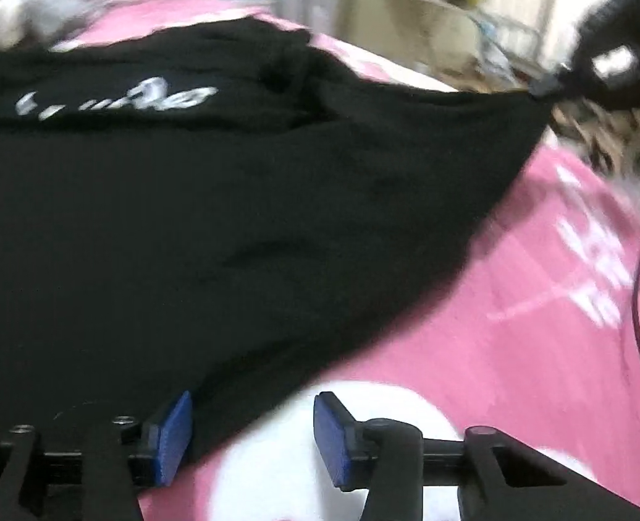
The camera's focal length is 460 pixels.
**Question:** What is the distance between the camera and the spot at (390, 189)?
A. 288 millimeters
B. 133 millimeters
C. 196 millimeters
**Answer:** A.

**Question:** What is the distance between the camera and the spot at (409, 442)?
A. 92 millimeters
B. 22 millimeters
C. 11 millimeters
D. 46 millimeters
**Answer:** A.

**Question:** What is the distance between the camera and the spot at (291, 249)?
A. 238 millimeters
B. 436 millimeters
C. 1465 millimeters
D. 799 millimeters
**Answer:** A.

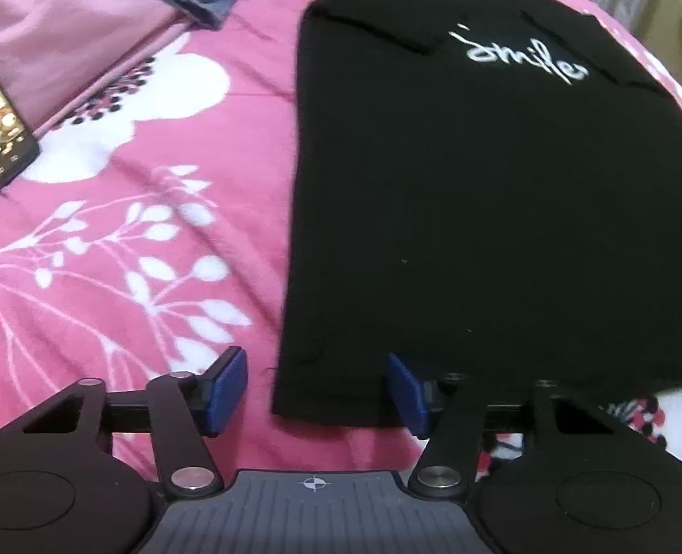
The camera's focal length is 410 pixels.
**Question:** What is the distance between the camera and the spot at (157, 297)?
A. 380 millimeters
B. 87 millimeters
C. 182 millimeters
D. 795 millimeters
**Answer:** C.

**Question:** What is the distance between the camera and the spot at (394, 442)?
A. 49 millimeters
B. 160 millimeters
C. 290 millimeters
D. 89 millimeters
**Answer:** B.

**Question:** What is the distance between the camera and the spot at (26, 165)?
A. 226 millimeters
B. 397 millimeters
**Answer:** A.

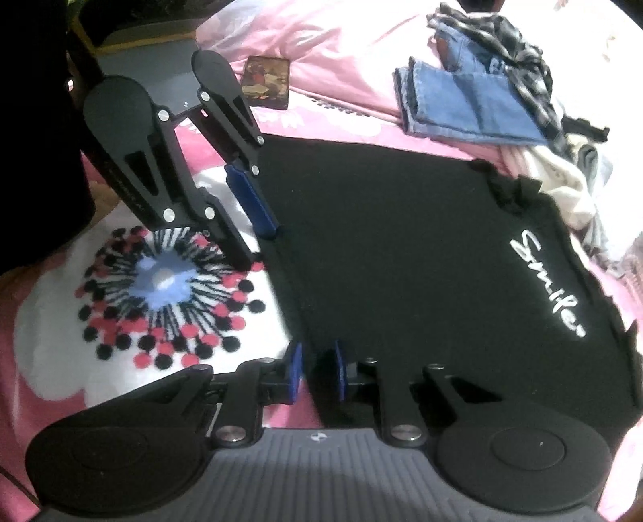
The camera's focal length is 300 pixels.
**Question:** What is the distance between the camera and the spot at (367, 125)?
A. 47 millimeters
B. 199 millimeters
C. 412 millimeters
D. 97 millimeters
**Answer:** C.

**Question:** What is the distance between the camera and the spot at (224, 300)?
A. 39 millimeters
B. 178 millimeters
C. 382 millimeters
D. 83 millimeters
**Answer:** B.

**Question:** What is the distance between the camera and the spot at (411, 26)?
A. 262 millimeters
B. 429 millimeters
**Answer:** B.

